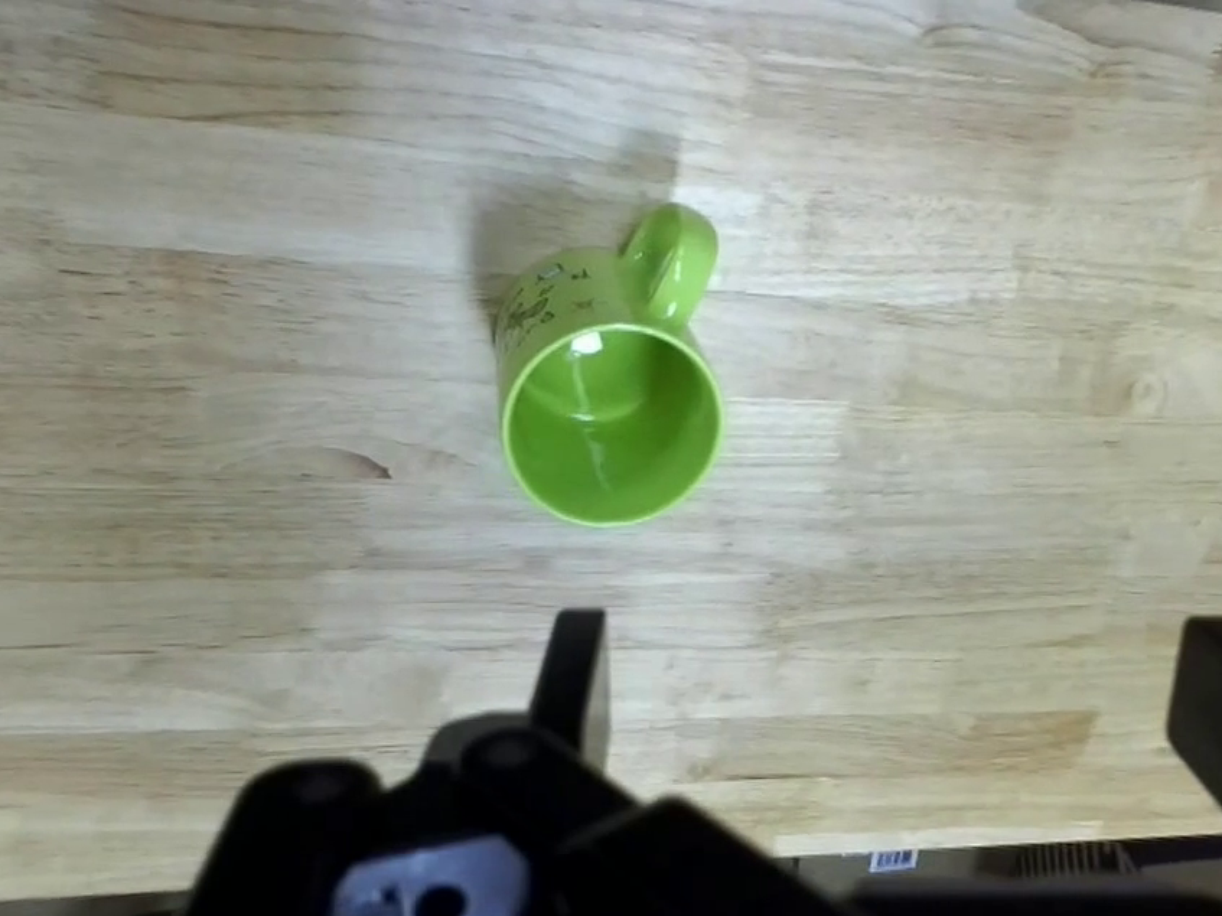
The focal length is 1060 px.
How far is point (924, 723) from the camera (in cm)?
65.2
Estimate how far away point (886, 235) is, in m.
0.482
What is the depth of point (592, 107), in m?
0.430
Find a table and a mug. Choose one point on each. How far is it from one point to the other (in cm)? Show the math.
Table: at (994, 362), depth ≈ 52.6 cm
Mug: at (608, 388), depth ≈ 48.0 cm
Offset in the image plane ≈ 18.9 cm
Depth offset = 52.6 − 48.0 = 4.6 cm
Total distance = √(offset in the image plane² + depth offset²) = √(18.9² + 4.6²) = 19.5 cm
